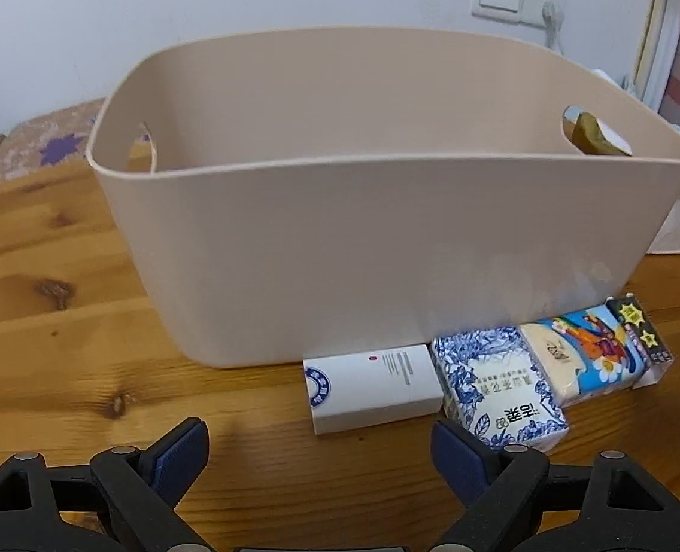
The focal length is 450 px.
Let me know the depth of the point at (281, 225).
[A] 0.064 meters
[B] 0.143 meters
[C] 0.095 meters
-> [B]
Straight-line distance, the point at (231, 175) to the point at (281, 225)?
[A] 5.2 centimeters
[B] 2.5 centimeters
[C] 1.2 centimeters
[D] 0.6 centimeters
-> [B]
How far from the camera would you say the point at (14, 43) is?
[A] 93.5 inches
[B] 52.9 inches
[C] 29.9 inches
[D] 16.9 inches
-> [D]
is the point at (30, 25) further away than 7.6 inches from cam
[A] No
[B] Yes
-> [B]
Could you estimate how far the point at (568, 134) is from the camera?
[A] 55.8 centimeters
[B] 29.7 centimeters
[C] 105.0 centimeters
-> [B]
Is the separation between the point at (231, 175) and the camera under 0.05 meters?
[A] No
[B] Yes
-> [A]
